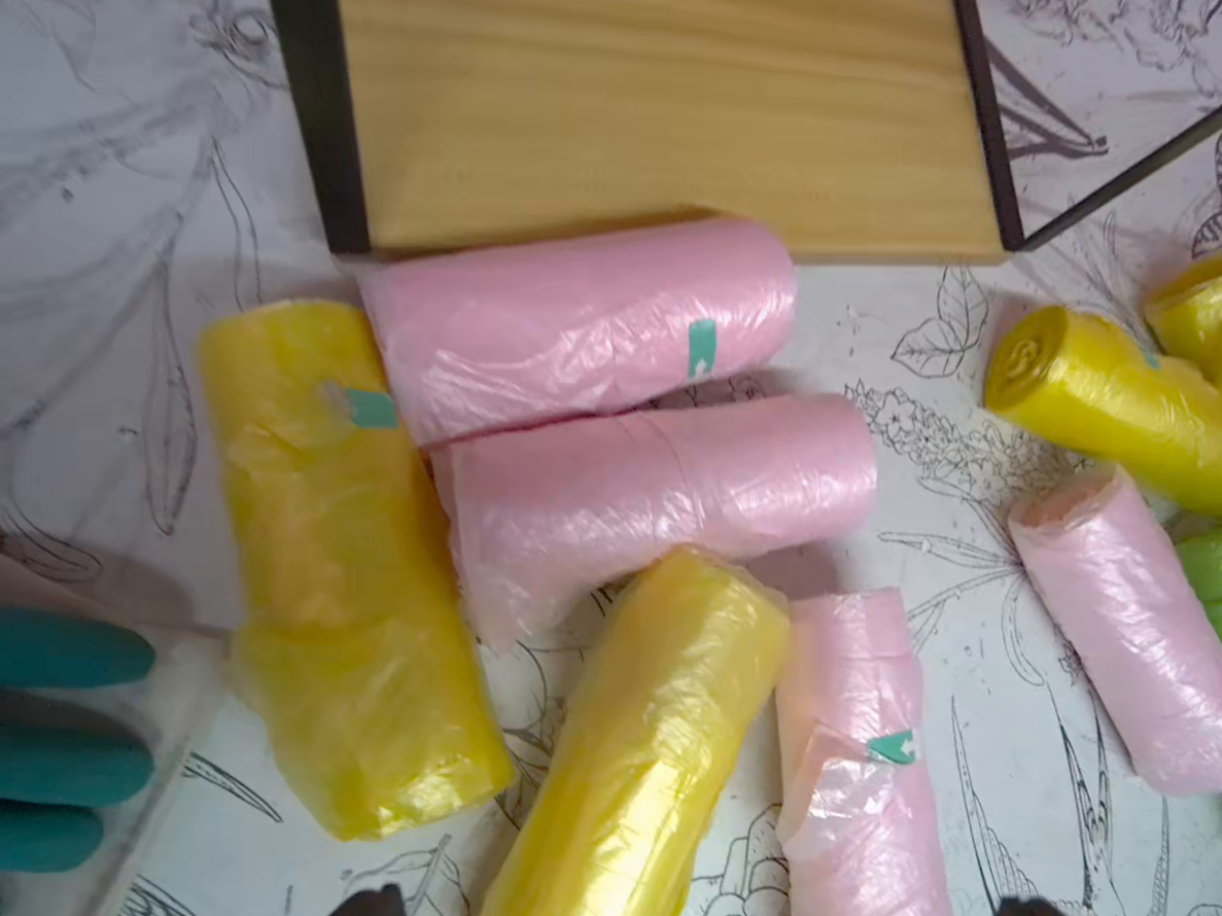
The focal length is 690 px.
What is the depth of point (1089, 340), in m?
0.29
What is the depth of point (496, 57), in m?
0.25
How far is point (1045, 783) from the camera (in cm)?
31.2
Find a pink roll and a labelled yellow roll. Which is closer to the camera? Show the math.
Pink roll: at (555, 329), depth ≈ 21.3 cm
Labelled yellow roll: at (1124, 407), depth ≈ 29.6 cm
Compare the depths: 21.3 < 29.6
Closer: pink roll
